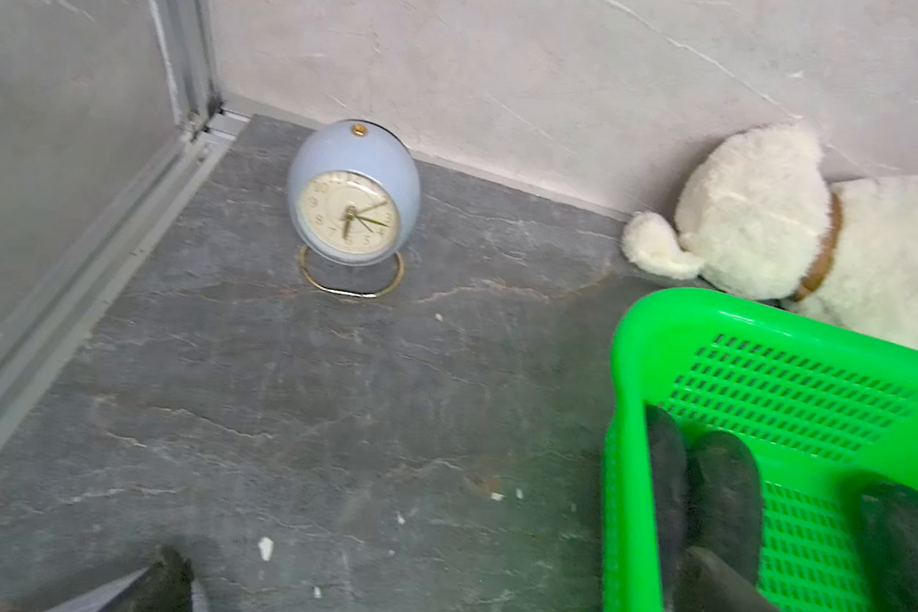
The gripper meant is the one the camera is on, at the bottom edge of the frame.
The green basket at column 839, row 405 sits 323 mm from the gripper's fingertips.
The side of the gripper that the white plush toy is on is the right.
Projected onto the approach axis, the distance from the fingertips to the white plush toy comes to 270 mm.
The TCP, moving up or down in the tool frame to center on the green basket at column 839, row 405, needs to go 99 mm down.
